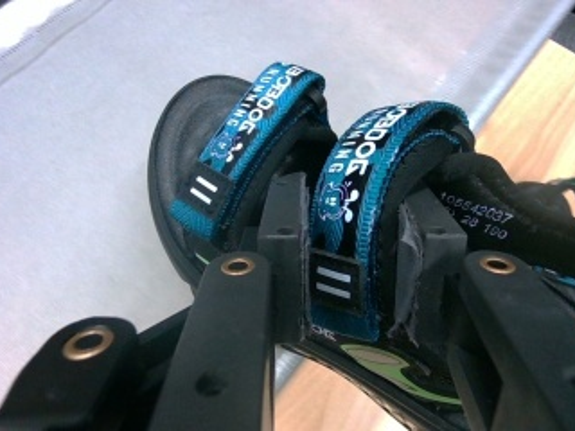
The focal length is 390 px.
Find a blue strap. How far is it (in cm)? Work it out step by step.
Location: (283, 97)
Endpoints: (179, 223), (315, 74)
Apparent size = sqrt((315 - 179)^2 + (223 - 74)^2) = 202 px
True size ≈ 6.7 cm
Distance from the camera = focal length * true size / apparent size = 390 * 6.7 / 202 = 12.9 cm
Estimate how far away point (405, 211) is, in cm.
9.8
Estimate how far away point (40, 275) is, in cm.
19.2
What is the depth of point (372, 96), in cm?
22.4
